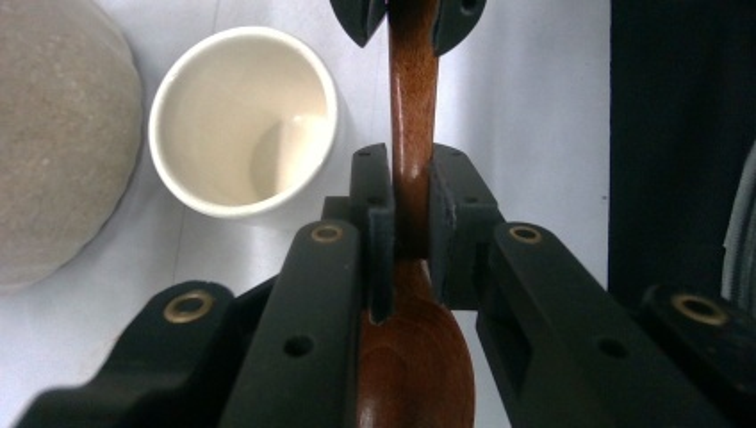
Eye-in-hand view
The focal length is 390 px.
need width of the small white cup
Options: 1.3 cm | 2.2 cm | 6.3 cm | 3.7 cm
6.3 cm
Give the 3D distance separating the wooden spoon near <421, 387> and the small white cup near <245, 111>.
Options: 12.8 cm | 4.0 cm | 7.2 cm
12.8 cm
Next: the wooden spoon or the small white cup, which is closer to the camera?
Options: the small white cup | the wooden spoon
the wooden spoon
